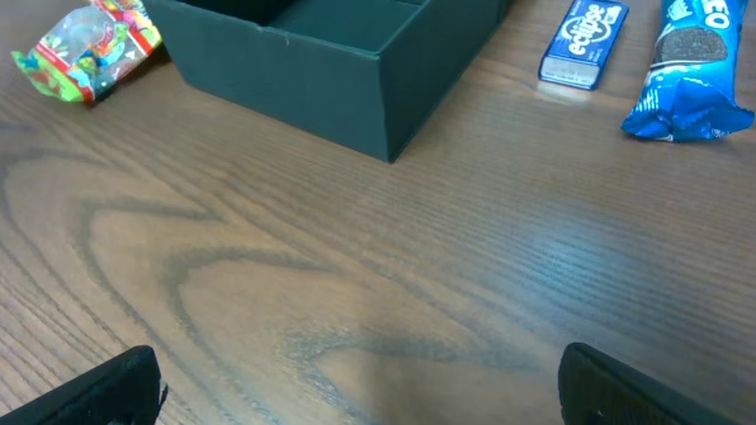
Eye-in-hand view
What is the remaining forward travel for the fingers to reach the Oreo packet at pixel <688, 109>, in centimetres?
~16 cm
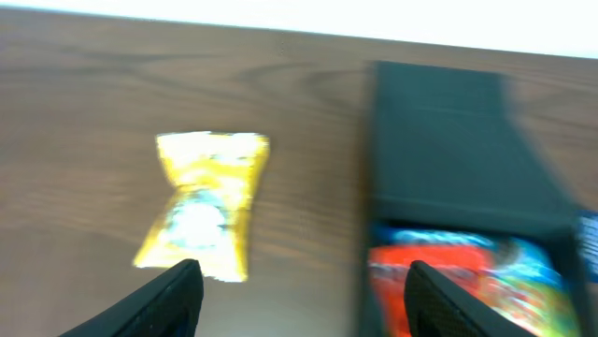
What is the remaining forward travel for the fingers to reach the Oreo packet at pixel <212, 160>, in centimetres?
~25 cm
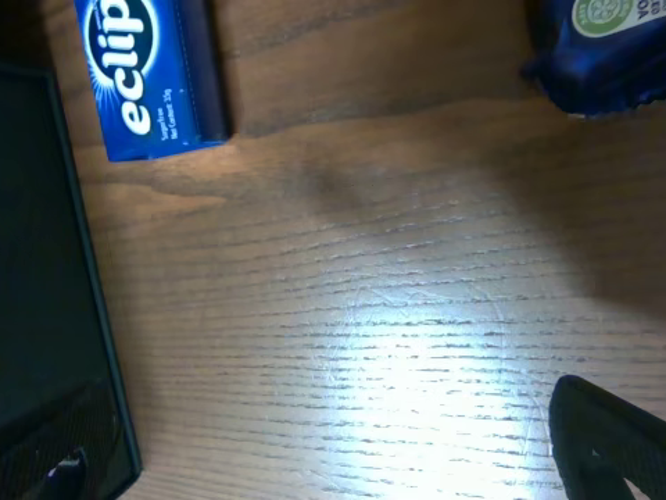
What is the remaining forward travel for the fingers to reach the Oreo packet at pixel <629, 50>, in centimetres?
~3 cm
